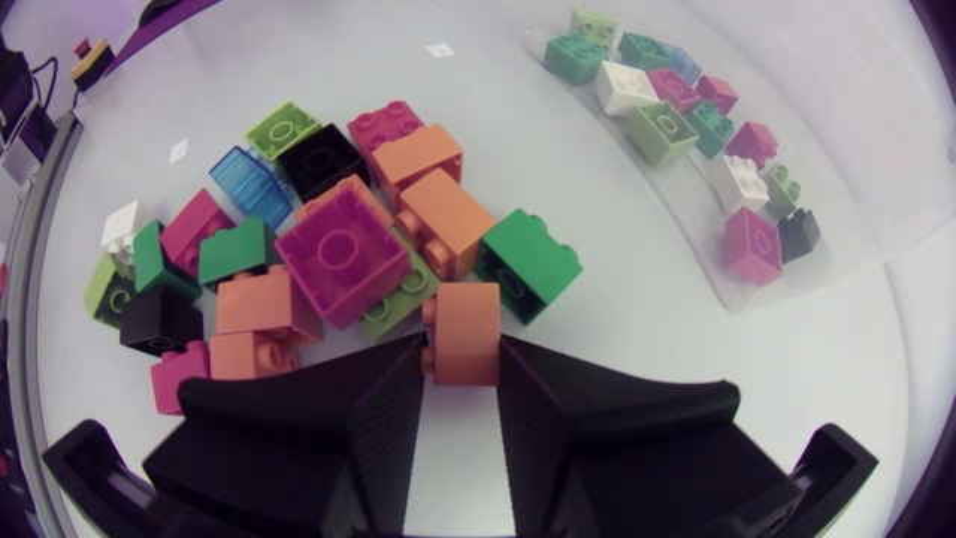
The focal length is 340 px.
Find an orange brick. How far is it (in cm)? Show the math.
Location: (465, 323)
Endpoints: (460, 283), (460, 384)
Size in the image = 384 - 283 = 101 px
True size ≈ 3.1 cm
Depth = focal length · true size / size in the image = 340 · 3.1 / 101 = 10.4 cm
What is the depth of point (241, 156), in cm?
12.5
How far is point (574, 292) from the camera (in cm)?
13.9
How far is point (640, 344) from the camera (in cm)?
13.0
